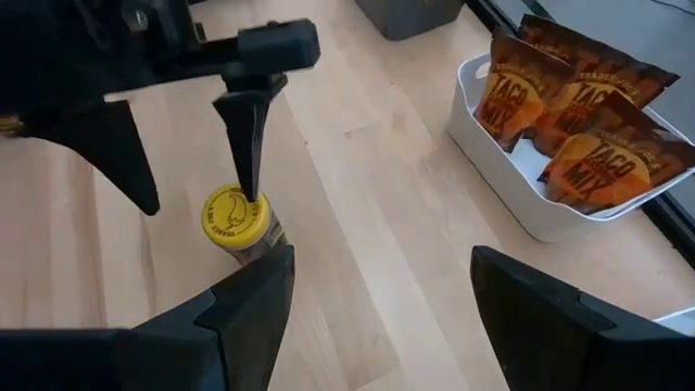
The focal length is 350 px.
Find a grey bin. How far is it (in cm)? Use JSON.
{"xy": [404, 17], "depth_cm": 45.1}
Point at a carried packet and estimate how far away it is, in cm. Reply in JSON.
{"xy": [529, 75], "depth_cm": 31.1}
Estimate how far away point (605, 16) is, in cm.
177.2
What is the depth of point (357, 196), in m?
0.375
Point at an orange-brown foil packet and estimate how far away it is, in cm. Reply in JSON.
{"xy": [611, 72], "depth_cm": 30.1}
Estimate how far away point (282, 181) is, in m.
0.384
